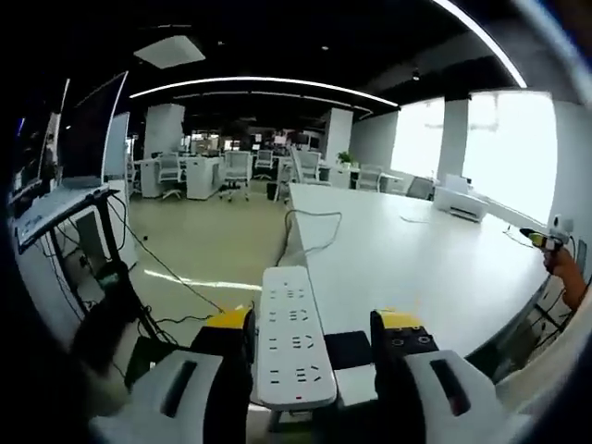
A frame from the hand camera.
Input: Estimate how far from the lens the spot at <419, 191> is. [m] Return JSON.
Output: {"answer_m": 2.86}
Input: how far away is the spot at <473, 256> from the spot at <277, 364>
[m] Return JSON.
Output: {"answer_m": 0.64}
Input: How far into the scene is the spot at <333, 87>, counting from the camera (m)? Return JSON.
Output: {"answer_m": 3.48}
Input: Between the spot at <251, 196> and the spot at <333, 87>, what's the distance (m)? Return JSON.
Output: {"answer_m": 2.96}
